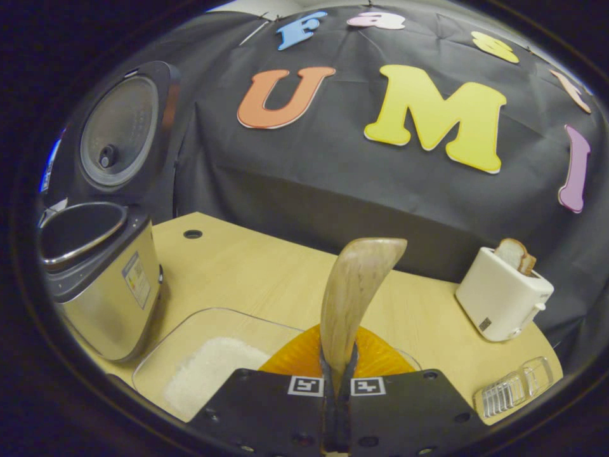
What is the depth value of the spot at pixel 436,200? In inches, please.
16.9 in.
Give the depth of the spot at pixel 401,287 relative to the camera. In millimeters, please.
418 mm.
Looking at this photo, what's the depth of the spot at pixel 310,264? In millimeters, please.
478 mm.
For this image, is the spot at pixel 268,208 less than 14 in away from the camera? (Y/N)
N.
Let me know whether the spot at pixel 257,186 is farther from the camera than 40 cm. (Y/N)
Y.
